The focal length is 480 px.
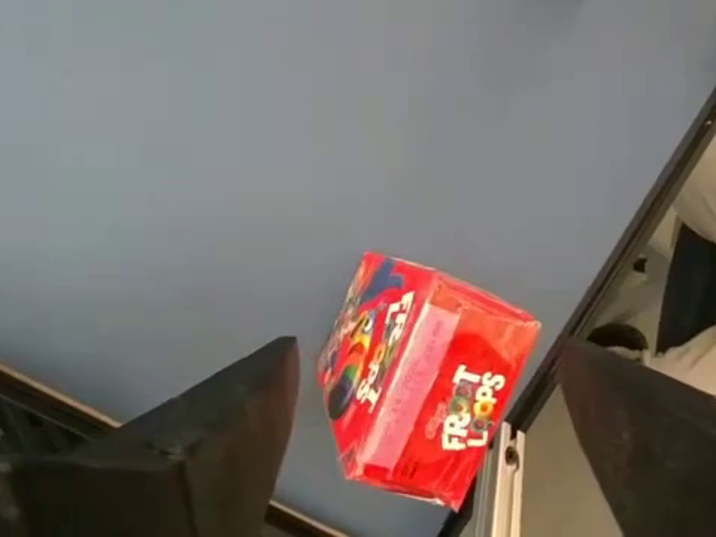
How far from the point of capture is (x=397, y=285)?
190 millimetres

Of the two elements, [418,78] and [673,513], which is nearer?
[673,513]

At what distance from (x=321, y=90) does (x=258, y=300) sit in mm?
115

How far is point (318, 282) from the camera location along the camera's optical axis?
0.26 metres

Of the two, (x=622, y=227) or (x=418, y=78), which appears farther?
(x=622, y=227)

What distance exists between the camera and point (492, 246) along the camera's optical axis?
0.907ft

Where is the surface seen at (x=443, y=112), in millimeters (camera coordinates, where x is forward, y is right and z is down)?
(264, 47, -86)

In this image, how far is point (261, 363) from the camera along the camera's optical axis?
0.09m

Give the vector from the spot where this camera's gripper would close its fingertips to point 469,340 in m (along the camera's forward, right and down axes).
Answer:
(0.044, 0.019, 0.003)

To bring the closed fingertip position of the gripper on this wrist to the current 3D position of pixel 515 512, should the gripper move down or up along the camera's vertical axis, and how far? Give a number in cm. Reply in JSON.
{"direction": "down", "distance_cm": 11.6}

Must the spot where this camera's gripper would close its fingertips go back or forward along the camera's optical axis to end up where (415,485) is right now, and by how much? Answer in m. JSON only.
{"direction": "forward", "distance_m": 0.047}

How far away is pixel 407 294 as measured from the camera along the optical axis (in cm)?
17.4

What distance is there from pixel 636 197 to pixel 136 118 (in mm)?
284

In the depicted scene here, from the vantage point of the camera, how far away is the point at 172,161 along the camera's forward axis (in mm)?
245

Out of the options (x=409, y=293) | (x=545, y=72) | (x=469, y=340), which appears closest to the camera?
(x=469, y=340)

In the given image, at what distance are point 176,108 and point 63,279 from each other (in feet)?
0.33

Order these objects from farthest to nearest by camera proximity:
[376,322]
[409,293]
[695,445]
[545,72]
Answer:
[545,72]
[376,322]
[409,293]
[695,445]

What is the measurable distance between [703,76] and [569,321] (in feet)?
0.57

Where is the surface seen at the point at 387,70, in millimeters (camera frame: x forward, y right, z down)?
(256, 16, -105)

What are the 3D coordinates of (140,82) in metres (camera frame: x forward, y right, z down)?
(0.239, -0.104, -0.090)

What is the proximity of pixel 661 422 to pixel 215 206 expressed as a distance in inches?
8.79

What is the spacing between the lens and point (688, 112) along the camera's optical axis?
0.942ft

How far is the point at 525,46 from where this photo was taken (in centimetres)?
26.7

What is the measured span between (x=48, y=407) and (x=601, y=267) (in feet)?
1.02

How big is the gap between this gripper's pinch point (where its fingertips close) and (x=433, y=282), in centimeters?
5.0

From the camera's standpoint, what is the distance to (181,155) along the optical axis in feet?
0.81
